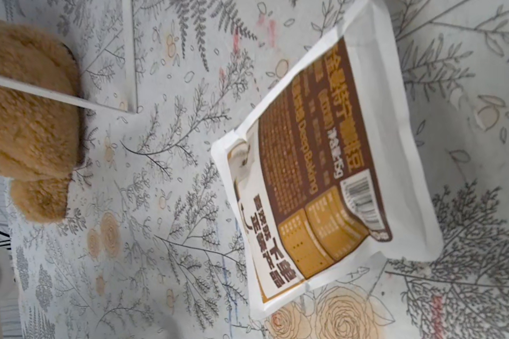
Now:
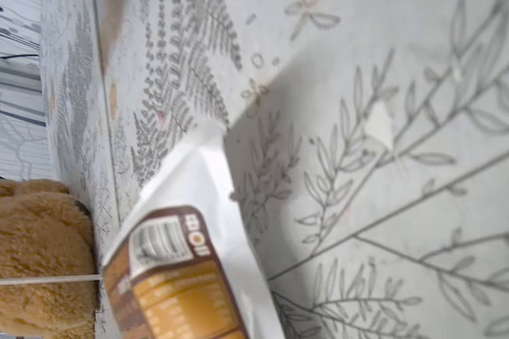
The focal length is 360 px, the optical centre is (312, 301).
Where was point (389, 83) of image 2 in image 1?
out of view
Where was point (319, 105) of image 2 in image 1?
out of view
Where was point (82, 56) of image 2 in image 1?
out of view
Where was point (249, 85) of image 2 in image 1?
out of view
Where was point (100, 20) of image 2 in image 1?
out of view
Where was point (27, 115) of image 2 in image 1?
out of view
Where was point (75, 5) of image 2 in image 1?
out of view
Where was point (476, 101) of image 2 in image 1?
out of view
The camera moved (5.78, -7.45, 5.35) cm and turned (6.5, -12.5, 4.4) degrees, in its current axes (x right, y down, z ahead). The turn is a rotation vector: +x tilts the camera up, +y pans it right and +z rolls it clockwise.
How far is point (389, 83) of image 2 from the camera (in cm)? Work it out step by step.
In image 1: out of view, so can't triangulate
Estimated depth ≈ 7.2 cm
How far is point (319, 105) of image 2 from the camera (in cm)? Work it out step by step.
In image 1: out of view, so can't triangulate
Estimated depth ≈ 8.8 cm
